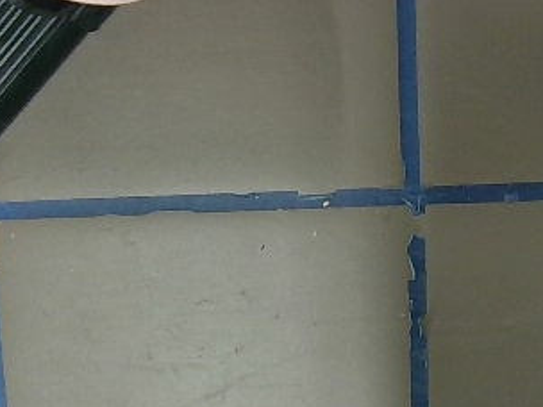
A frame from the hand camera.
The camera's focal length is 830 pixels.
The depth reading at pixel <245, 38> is 45 centimetres.
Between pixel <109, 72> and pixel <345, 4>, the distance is 13 centimetres.
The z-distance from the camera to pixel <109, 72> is 46 centimetres.
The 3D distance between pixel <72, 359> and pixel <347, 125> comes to 20 centimetres.
